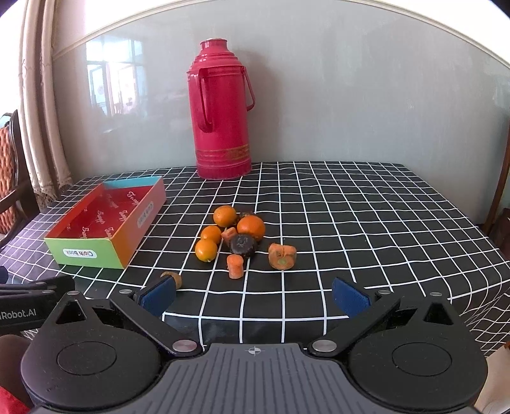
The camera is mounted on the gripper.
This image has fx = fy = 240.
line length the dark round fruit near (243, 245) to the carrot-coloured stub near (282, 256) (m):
0.060
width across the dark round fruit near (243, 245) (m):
0.037
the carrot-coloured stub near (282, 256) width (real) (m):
0.035
